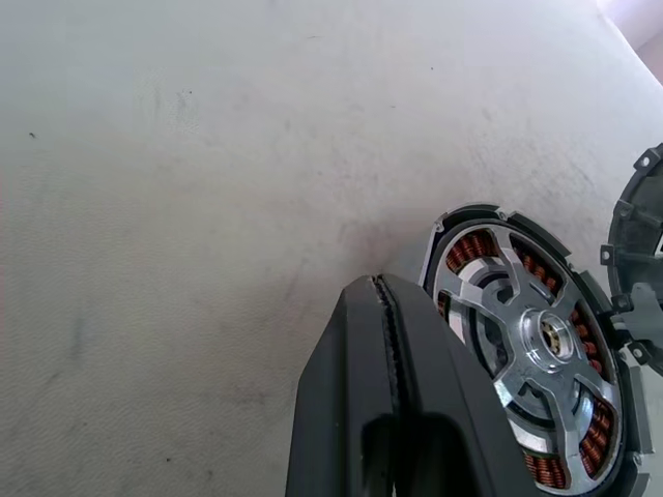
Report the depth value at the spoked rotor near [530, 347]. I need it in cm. I'd say 12.4 centimeters.
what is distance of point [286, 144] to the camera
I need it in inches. Around 6.2 inches.
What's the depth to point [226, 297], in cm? The camera is 11.7 centimeters from point [226, 297].
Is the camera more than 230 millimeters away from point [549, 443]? no
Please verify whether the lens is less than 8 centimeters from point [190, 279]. no
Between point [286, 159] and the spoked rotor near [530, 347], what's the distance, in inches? Just about 4.1 inches.
